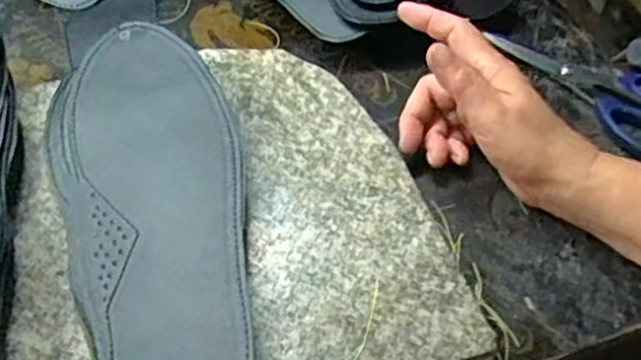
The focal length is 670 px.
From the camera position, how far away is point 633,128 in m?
0.47

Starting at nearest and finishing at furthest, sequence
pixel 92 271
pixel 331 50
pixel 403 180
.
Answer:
pixel 92 271
pixel 403 180
pixel 331 50

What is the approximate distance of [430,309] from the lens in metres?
0.37

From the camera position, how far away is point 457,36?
42.0 centimetres

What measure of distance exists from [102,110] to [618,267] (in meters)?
0.33

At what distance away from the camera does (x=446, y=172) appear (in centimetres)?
45.0

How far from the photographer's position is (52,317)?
0.36 meters

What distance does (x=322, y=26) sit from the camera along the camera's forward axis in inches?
19.80

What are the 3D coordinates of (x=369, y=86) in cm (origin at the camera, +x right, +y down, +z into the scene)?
(3.6, -6.9, 50.1)

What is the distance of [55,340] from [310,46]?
28.4cm

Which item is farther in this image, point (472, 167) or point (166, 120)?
point (472, 167)

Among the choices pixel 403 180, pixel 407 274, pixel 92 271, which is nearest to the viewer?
pixel 92 271

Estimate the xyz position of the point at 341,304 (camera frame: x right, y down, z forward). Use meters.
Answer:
(0.012, 0.069, 0.373)

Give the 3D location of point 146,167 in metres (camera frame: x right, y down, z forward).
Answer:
(-0.101, -0.007, 0.389)

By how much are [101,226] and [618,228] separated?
0.29 meters

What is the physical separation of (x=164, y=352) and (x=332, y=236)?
12.3 centimetres

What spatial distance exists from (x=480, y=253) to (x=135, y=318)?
0.21 meters

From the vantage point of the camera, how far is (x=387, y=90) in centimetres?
49.8

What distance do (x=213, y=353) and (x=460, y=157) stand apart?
21.1cm

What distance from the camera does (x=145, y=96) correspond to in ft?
1.39

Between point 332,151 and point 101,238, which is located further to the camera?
point 332,151

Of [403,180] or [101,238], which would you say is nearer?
[101,238]

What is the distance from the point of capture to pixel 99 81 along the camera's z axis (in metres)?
0.43
